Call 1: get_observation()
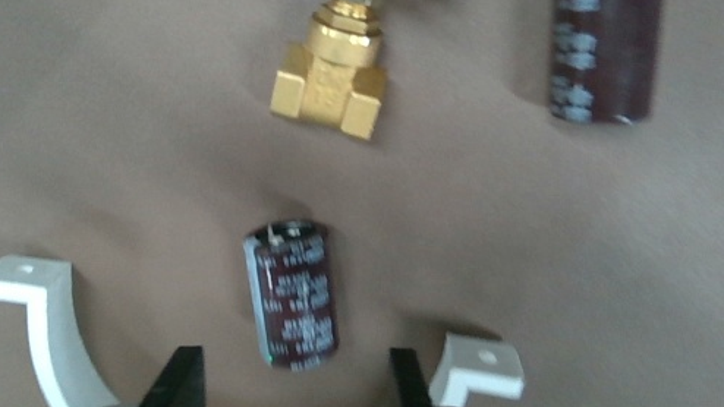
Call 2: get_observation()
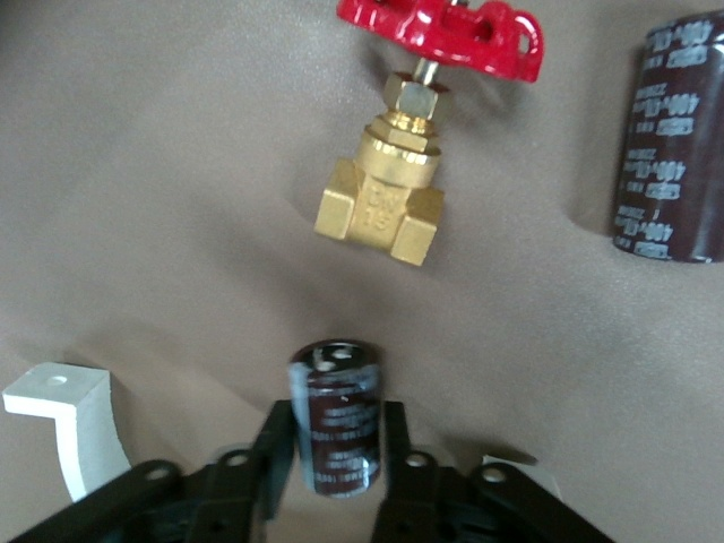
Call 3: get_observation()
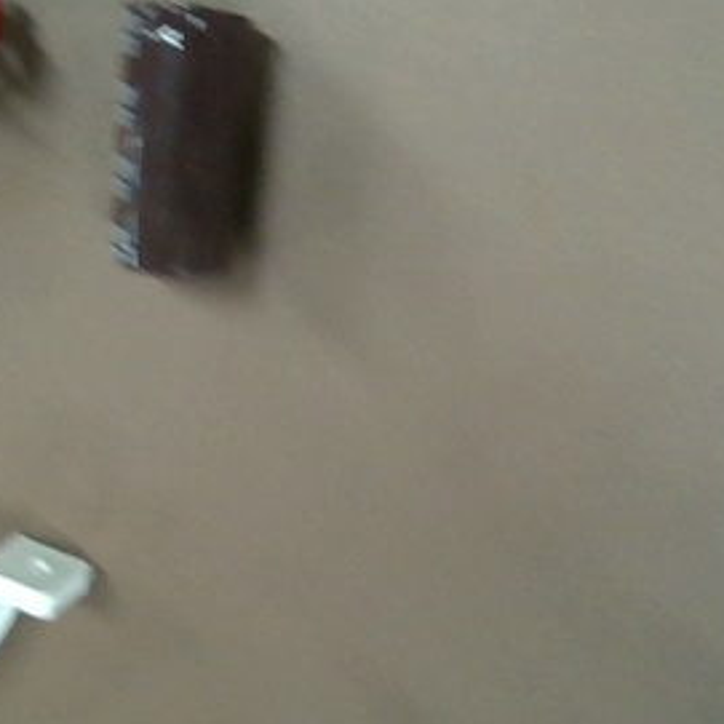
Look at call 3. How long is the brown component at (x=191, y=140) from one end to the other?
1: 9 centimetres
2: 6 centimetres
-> 2
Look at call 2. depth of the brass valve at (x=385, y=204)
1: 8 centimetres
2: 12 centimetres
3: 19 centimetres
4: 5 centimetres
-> 2
